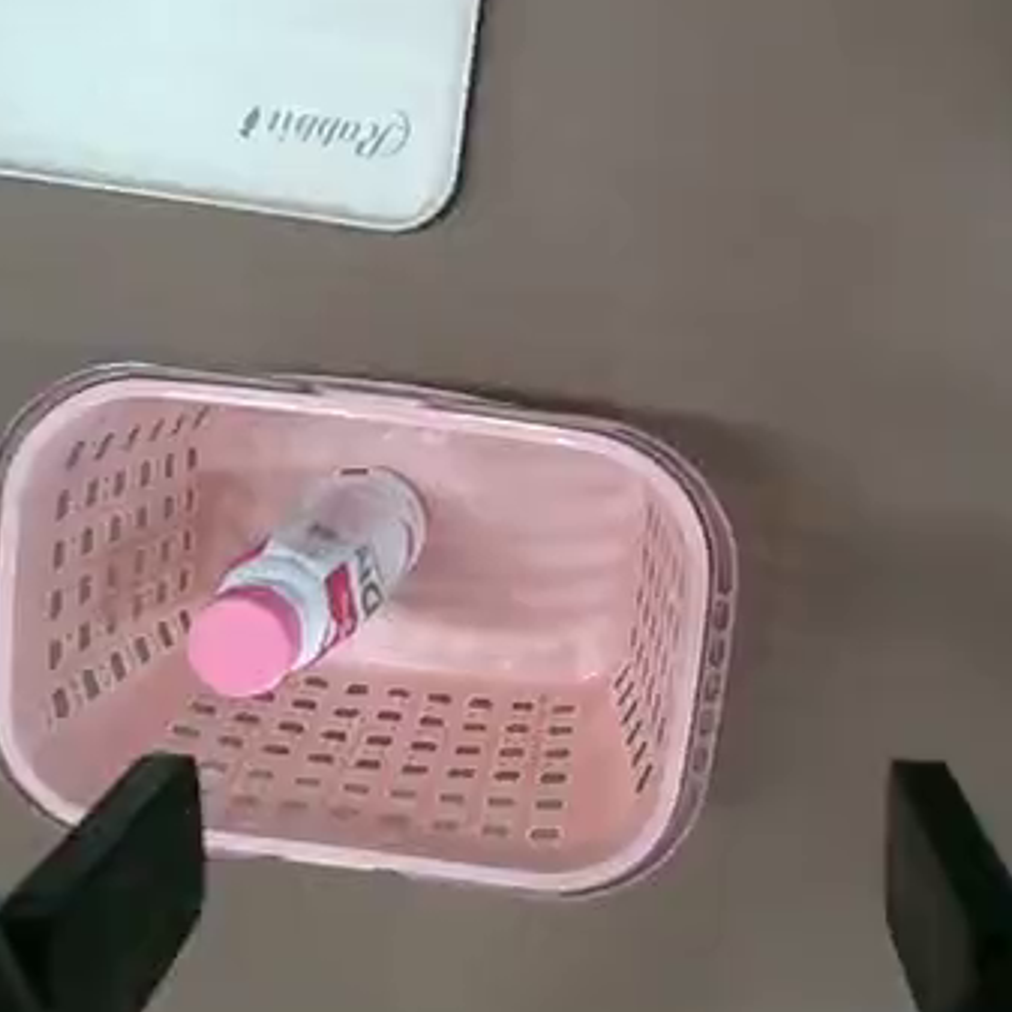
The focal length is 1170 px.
Comparing the pink basket at x=512, y=734 and the pink cap at x=244, y=638, the physically smaller object is the pink cap.
In this photo, the way the pink basket at x=512, y=734 must go, left or right, to reach the bottle is left.
For the pink cap at x=244, y=638 to get to the pink basket at x=512, y=734, it must be dragged across the image to the right.
